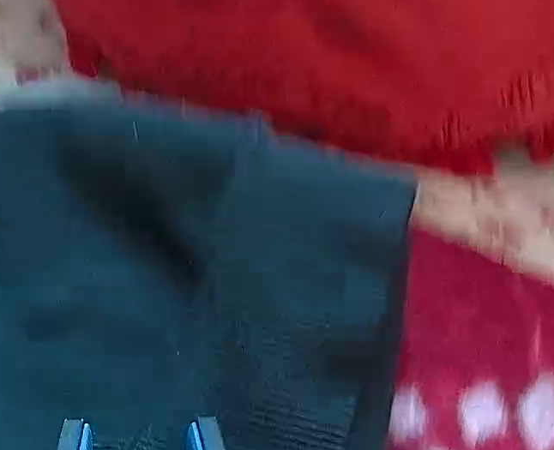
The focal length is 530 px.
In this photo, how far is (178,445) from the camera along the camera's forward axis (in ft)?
0.359

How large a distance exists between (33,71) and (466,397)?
16.51 inches

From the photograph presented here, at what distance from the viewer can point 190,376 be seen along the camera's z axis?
11.7 cm

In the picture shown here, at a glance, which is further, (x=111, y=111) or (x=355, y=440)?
(x=111, y=111)

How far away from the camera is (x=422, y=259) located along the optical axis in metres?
0.221

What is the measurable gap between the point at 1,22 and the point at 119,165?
36.8 cm

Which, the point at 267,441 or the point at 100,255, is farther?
the point at 100,255

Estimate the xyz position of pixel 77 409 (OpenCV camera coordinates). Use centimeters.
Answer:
(-4.5, 4.3, 11.0)

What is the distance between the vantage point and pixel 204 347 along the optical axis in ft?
0.396

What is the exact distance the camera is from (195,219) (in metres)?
0.140

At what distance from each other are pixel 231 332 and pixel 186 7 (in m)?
0.221

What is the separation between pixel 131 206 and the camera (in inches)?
5.63

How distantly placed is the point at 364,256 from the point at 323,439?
0.161ft

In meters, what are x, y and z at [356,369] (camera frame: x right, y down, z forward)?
(0.020, 0.034, 0.125)

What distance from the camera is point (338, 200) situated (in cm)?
15.1

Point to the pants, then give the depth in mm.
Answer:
(109, 297), 128 mm

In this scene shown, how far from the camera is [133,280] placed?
5.17 inches
